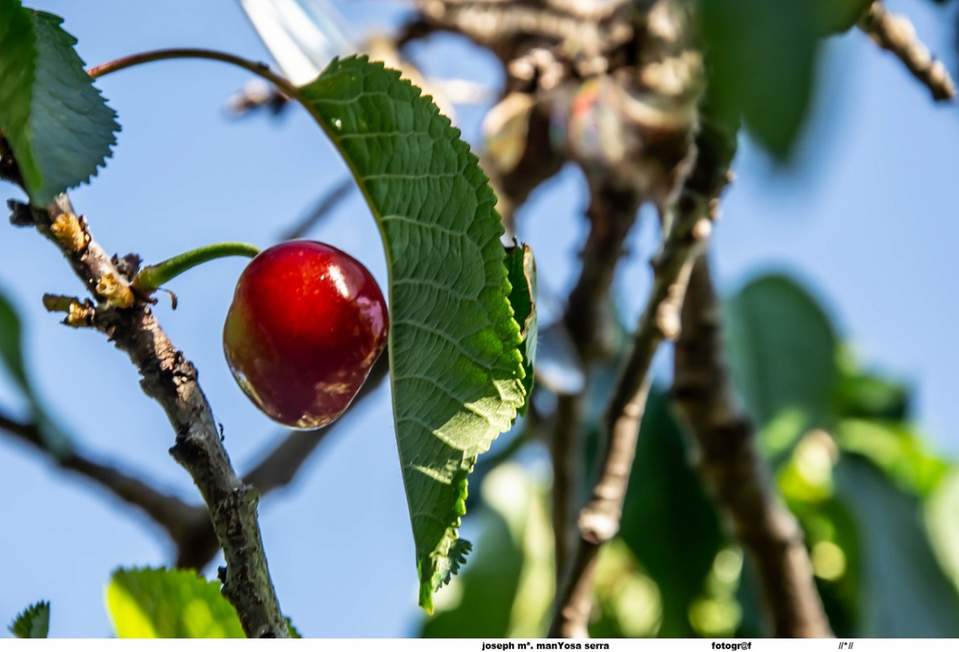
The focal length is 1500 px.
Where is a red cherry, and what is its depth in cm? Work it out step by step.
Position in the image: (304, 331)
Endpoints: (291, 426), (317, 244)
Apparent span = sqrt((317 - 291)^2 + (426 - 244)^2) = 184 px
Real span: about 2.2 cm
Depth = focal length * real span / apparent span = 1500 * 2.2 / 184 = 17.9 cm
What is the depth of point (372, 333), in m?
0.180
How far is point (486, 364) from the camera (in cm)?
16.4
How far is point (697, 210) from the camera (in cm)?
20.5
